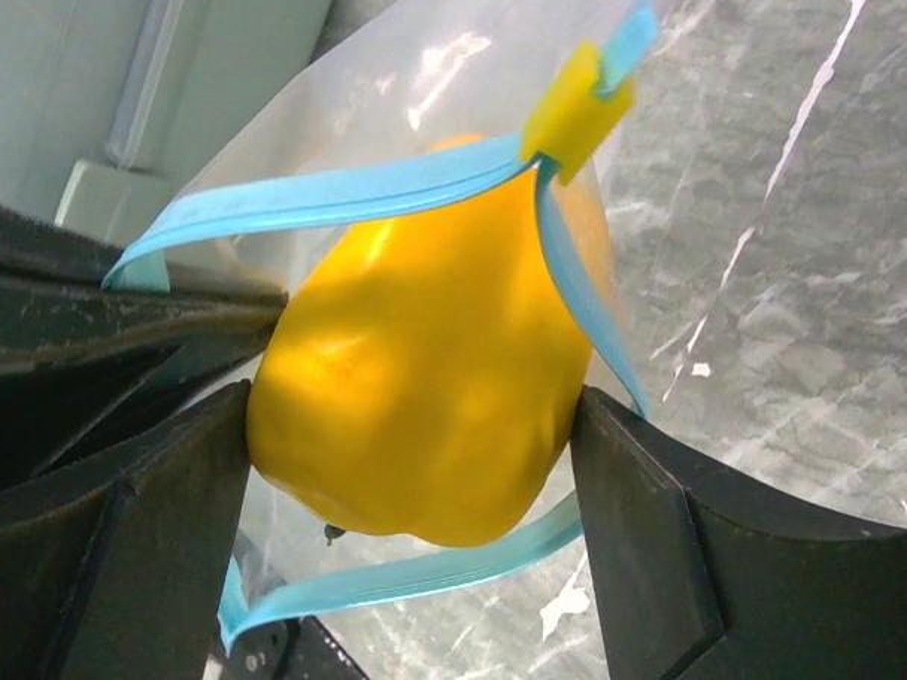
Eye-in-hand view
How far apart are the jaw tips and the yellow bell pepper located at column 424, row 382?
2.5 centimetres

